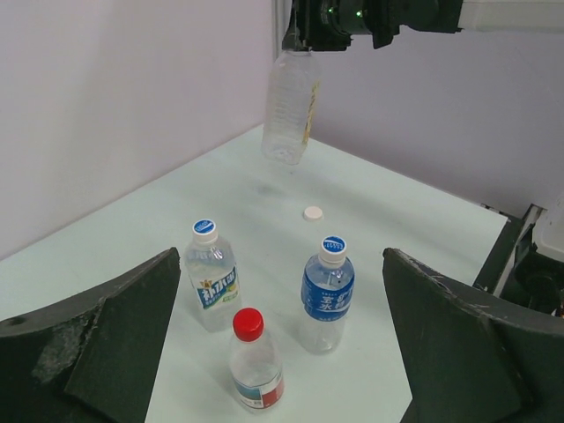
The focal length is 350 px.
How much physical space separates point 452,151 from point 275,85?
478 millimetres

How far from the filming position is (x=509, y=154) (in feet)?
2.40

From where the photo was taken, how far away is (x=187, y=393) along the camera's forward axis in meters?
0.47

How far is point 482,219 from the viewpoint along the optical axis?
2.387 feet

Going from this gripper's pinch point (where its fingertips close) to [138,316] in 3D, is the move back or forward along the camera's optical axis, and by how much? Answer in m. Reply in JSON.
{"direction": "back", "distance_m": 0.043}

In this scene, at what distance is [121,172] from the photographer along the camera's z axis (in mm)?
770

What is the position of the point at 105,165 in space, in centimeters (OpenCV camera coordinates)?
(-38.6, -10.5, 73.5)

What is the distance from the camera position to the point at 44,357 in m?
0.07

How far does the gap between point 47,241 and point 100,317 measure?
0.74 meters

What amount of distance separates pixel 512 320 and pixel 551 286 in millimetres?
497

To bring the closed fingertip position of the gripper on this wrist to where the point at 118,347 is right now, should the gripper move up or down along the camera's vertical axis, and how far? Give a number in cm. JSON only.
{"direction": "down", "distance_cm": 1.9}

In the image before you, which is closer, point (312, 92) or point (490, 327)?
point (490, 327)

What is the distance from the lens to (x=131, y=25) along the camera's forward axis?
655 mm

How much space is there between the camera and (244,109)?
3.241 feet

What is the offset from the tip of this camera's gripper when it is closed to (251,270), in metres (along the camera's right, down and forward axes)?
(-0.059, 0.085, 0.476)

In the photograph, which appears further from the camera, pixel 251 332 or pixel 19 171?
pixel 19 171

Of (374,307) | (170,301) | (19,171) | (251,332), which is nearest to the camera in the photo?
(170,301)

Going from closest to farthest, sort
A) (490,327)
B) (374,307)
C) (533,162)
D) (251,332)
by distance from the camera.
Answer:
(490,327)
(251,332)
(374,307)
(533,162)

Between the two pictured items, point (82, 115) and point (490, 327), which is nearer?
point (490, 327)

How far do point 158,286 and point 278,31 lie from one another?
96.9cm

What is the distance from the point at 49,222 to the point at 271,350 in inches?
22.52

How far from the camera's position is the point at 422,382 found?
10.7 cm

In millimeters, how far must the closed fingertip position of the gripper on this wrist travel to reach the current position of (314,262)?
268

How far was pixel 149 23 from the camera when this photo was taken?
0.68 m

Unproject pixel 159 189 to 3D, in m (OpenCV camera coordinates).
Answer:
(-0.295, -0.059, 0.810)

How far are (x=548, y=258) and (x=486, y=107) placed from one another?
1.301 ft

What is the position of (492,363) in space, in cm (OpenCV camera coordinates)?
(4.4, 3.2, 7.2)
